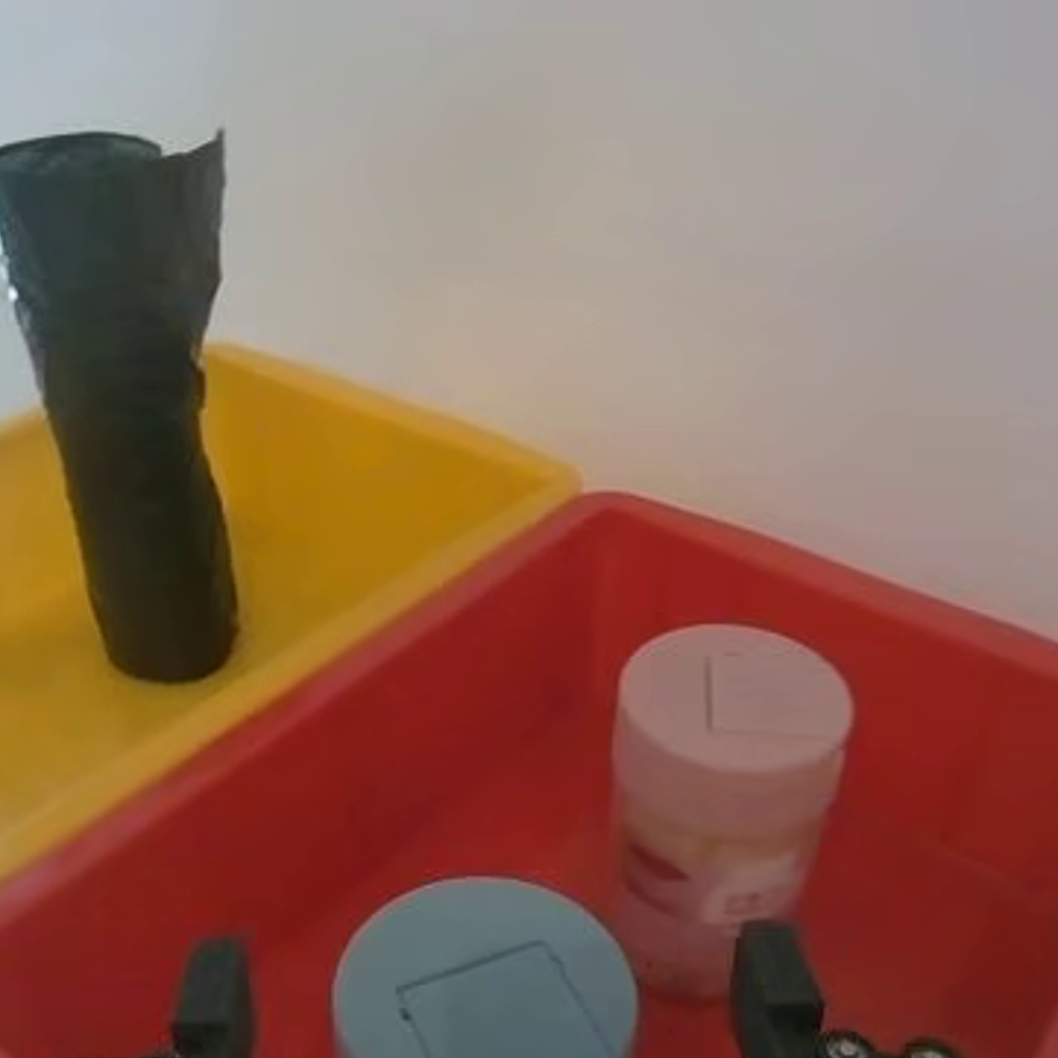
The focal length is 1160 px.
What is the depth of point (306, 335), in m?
0.499
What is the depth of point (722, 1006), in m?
0.285
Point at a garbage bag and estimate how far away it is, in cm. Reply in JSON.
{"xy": [106, 227], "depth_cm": 28.8}
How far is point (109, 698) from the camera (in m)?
0.377
